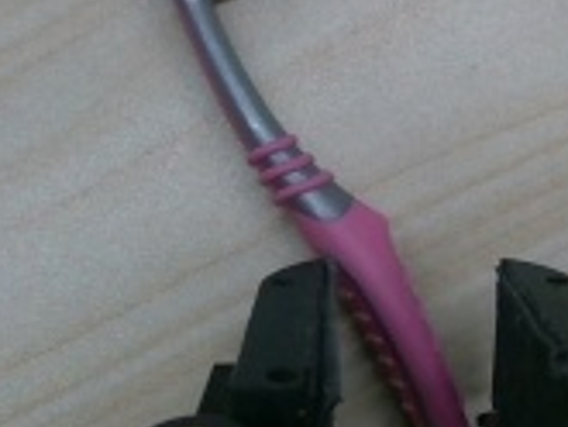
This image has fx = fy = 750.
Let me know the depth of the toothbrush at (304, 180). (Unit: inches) The camera sees the toothbrush at (304, 180) at a depth of 4.4 in.
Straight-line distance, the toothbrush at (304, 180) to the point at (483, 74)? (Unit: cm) The direct distance between the toothbrush at (304, 180) and the point at (483, 74) works out to 3.4 cm.
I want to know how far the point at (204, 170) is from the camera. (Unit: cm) Seen from the camera, the point at (204, 170) lies at a depth of 11.9 cm.
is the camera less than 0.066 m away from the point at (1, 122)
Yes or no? No.
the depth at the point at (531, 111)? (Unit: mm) Relative to the camera, the point at (531, 111) sits at a depth of 118 mm.
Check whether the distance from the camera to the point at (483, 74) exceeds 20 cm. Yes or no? No.
